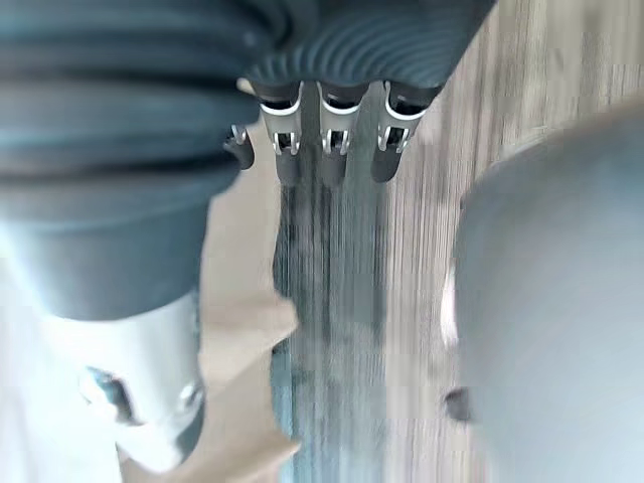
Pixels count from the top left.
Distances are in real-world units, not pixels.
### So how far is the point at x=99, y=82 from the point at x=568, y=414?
0.119 m.

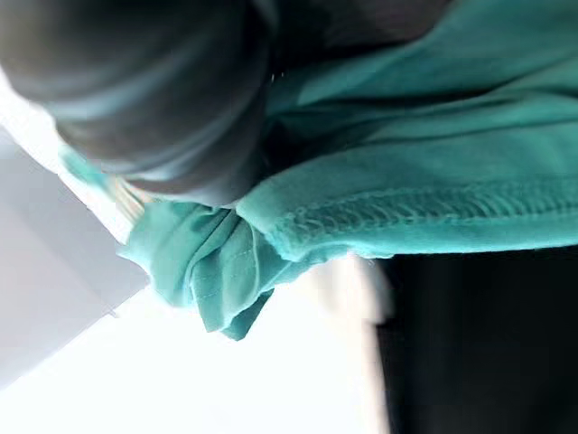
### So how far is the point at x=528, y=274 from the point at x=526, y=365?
0.051 m.

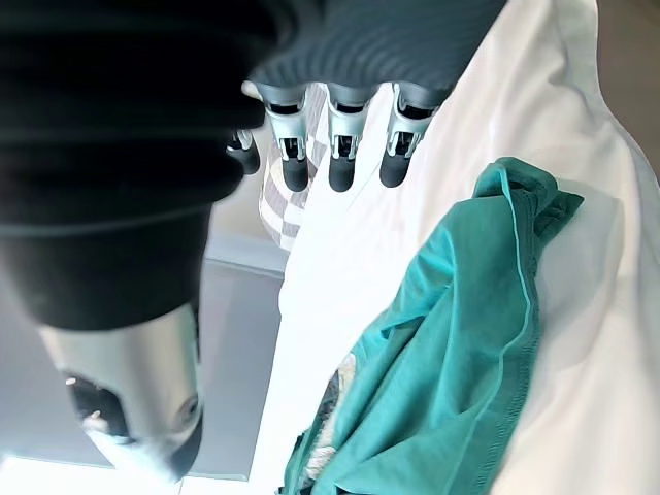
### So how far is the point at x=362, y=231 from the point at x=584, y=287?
0.341 m.

